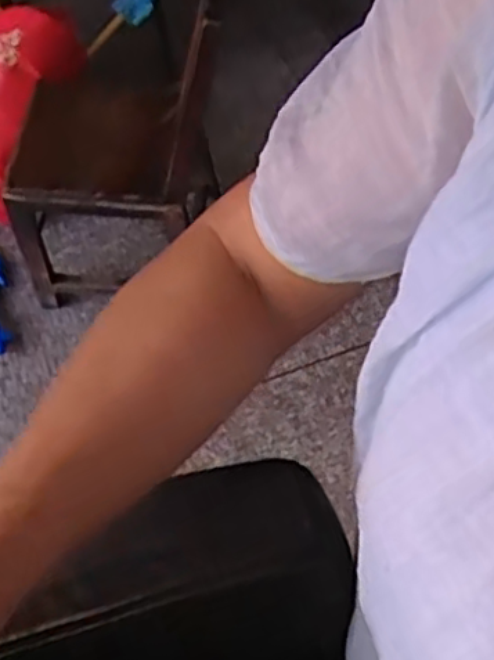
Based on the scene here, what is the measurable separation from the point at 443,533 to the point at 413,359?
5.8 cm

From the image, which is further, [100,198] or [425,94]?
[100,198]

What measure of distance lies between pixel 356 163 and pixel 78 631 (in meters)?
0.258

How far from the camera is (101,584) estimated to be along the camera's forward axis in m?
0.400

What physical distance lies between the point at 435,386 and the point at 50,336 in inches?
53.15

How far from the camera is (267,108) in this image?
203.0cm

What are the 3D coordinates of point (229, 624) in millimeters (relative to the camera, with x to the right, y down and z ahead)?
(-9, 154, 432)

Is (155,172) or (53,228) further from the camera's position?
(53,228)

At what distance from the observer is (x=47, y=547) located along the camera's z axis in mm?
320

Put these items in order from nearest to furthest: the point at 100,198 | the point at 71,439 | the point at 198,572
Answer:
1. the point at 71,439
2. the point at 198,572
3. the point at 100,198

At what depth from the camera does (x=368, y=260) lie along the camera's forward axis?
0.330 meters

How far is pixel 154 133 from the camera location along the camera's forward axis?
143.5 cm

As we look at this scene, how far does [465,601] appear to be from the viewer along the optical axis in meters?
0.236

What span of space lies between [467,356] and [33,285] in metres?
1.461

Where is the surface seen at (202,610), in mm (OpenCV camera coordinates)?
(-22, 143, 424)

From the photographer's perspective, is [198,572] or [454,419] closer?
[454,419]

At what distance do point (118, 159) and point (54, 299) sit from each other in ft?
1.098

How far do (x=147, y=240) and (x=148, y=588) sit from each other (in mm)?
1349

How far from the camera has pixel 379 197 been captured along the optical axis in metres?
0.301

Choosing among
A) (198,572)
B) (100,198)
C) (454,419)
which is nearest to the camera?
(454,419)

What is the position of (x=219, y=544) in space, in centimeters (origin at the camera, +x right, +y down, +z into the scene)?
(-1.3, 10.7, 41.4)

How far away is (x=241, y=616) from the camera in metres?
0.432

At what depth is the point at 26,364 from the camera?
5.000 ft
